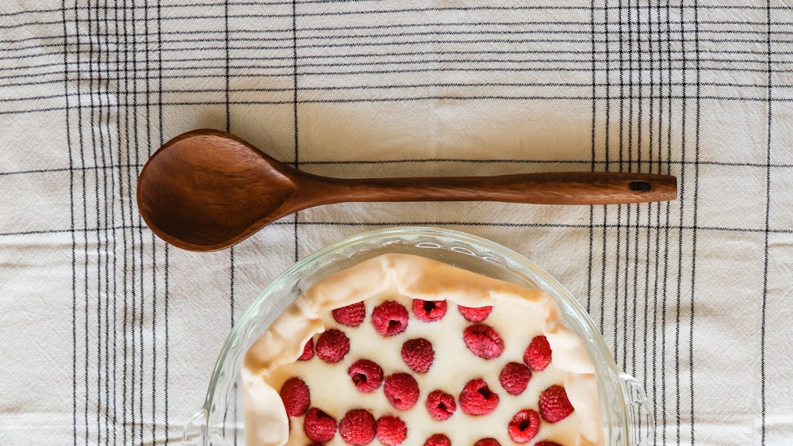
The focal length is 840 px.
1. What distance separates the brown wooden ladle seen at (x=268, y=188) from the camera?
50.7 cm or so.
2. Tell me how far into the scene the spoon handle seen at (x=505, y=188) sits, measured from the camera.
Roughly 49.2 cm from the viewpoint.
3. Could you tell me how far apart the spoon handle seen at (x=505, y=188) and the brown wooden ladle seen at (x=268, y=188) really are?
Around 14.2 cm, point to point.
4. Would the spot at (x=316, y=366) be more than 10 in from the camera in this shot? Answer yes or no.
yes
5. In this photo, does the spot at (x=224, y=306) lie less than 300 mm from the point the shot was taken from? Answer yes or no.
no
